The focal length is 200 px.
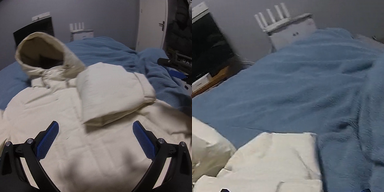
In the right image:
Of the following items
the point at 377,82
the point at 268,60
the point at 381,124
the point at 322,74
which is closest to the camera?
the point at 381,124

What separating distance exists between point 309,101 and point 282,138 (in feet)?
0.38

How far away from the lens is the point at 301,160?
0.29m

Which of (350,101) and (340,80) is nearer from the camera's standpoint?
(350,101)

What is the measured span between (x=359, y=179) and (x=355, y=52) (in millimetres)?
368

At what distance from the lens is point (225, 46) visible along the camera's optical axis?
1553 millimetres

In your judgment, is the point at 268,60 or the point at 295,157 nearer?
the point at 295,157

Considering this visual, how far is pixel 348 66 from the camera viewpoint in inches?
18.19

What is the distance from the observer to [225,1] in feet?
4.91

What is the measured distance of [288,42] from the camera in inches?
61.00

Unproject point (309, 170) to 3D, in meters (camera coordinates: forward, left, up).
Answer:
(0.269, -0.030, -0.105)

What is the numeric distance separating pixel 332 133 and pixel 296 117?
0.11 meters

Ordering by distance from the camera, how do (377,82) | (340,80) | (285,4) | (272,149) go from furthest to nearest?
1. (285,4)
2. (340,80)
3. (272,149)
4. (377,82)

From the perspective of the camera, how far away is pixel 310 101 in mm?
439

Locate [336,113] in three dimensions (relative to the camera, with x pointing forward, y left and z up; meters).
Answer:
(0.362, -0.088, -0.030)

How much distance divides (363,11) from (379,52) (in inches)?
55.94

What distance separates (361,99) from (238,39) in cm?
146.9

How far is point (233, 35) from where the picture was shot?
1.59 m

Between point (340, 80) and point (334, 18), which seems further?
point (334, 18)

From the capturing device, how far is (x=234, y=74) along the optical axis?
1.66 m

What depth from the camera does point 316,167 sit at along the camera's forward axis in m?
0.28

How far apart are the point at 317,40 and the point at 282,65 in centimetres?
16.9

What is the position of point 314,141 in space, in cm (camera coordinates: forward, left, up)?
(32.8, -4.4, -7.6)
